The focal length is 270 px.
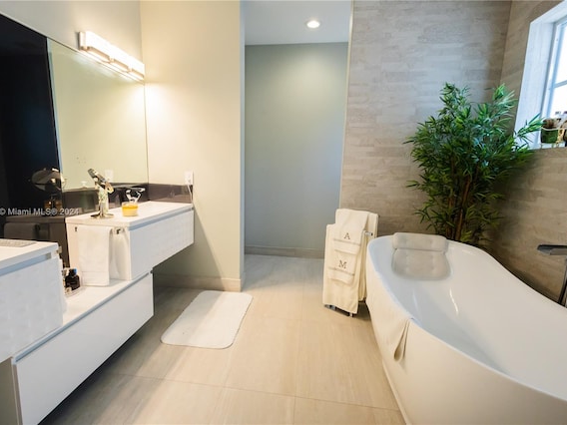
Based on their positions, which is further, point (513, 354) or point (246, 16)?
point (246, 16)

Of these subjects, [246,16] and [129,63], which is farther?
[246,16]

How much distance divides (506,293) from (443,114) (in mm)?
1310

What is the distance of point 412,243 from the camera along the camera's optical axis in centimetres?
216

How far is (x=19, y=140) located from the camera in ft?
4.59

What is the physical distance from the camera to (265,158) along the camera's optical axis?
362 centimetres

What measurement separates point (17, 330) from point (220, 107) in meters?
2.12

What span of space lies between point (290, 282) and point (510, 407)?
7.39 feet

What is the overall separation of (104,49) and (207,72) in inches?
31.9

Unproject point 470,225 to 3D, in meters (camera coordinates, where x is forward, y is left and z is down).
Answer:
(2.33, -1.55, 0.11)

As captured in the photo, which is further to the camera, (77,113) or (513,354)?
(77,113)

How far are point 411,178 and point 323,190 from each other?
1278mm

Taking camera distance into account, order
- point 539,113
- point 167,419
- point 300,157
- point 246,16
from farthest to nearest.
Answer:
point 300,157
point 246,16
point 539,113
point 167,419

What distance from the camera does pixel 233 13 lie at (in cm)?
234

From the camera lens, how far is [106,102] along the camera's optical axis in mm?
2109

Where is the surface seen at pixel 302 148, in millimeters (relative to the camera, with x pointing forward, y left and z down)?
(3530, -243, -840)

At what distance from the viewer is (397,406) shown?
4.85ft

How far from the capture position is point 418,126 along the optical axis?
2382mm

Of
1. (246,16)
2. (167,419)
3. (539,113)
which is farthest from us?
(246,16)

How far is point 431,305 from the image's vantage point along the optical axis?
2.03 metres

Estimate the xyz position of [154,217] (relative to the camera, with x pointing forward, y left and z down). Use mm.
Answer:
(1934, 954, 40)

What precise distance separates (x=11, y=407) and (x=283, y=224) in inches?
118

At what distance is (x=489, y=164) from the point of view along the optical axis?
6.48 ft
